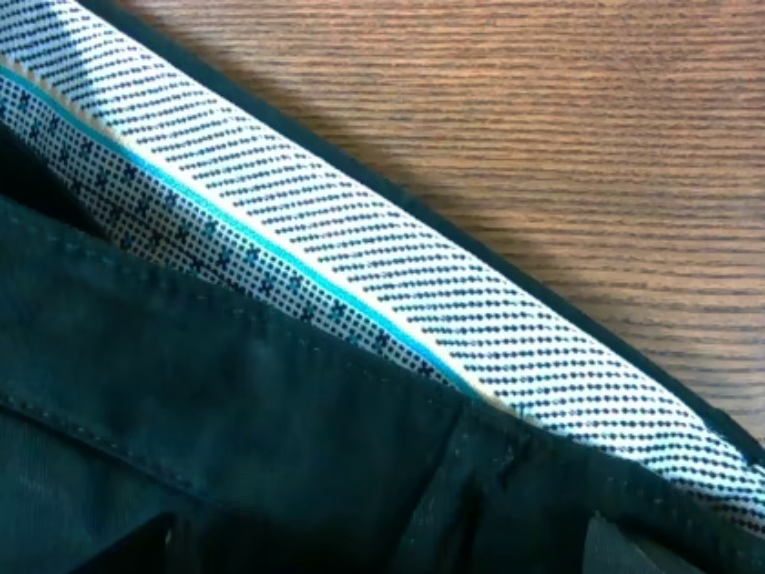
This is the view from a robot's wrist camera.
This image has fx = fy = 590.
Prompt: side-to-side offset of the black garment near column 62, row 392 from fingertips
Answer in a sentence.
Response: Measured sideways from the fingers, the position of the black garment is 2.9 inches to the left.

Prompt: gripper pushed 3.1 inches where it points... still short of the black garment? Return a boolean.
Response: false

